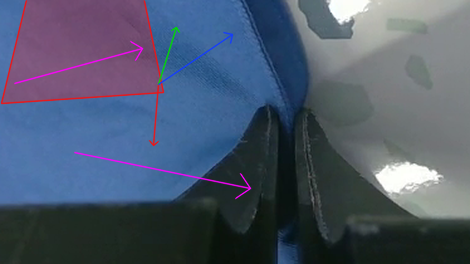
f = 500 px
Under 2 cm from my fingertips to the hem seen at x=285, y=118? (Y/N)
Y
